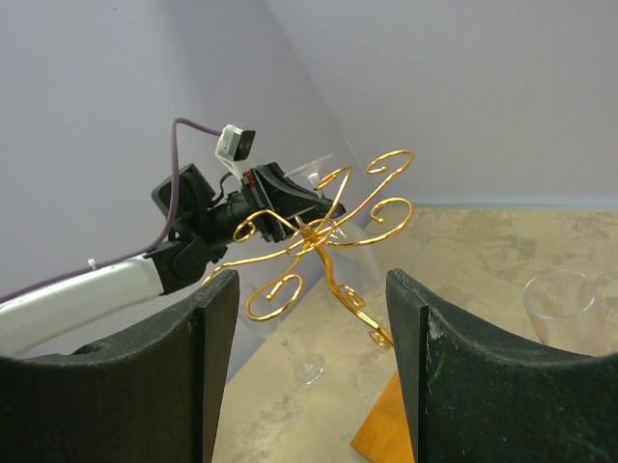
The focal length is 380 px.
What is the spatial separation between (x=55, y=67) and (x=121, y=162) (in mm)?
189

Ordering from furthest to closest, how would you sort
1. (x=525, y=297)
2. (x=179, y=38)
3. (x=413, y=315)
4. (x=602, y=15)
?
1. (x=179, y=38)
2. (x=602, y=15)
3. (x=525, y=297)
4. (x=413, y=315)

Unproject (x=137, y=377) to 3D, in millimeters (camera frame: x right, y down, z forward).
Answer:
(-31, 24, 65)

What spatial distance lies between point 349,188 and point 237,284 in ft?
2.940

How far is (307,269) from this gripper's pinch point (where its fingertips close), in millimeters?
806

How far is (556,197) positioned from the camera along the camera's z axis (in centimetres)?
69.6

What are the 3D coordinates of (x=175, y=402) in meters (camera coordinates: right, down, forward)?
(-0.031, 0.036, 0.082)

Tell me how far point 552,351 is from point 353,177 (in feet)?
3.226

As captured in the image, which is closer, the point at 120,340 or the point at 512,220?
the point at 120,340

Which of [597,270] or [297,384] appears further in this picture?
[297,384]

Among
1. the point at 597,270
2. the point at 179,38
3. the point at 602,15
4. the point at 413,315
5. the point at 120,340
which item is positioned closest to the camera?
the point at 120,340

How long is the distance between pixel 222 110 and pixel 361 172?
0.408m

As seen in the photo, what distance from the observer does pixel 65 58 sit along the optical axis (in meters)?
0.665

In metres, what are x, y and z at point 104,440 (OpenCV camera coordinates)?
(-0.034, 0.033, 0.061)

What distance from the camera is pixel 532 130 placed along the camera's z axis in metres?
0.641

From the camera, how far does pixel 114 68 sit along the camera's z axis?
27.74 inches

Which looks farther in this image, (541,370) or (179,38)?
(179,38)

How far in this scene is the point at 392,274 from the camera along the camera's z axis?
13.8cm

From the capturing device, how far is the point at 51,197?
0.666 meters

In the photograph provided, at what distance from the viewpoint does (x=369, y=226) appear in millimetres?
1000

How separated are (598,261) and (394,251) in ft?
1.261

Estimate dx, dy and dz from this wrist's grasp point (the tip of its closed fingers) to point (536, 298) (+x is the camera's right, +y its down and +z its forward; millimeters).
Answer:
(195, 39, 181)

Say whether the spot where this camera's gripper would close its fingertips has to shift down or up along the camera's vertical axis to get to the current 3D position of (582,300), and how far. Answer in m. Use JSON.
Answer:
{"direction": "down", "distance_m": 0.039}

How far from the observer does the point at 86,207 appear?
695mm

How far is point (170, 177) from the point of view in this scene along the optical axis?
493mm

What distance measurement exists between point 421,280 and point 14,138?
2.508 feet

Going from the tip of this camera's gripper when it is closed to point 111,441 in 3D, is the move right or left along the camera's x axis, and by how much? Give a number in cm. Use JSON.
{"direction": "left", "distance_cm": 3.3}
